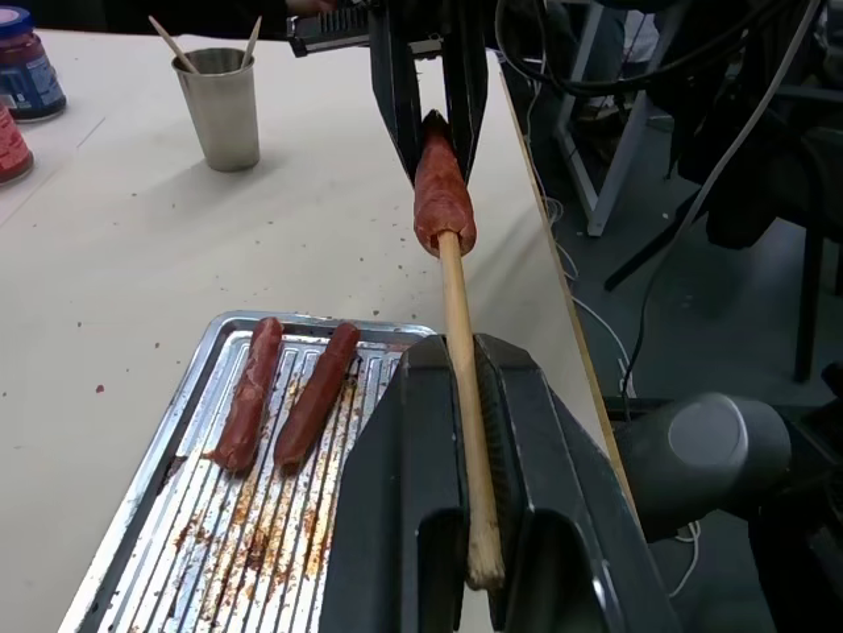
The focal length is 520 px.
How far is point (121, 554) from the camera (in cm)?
21.2
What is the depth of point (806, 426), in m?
0.390
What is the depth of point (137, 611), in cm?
20.1
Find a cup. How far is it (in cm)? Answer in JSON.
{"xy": [217, 92], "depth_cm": 40.5}
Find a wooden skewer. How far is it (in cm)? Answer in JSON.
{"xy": [484, 540], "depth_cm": 6.5}
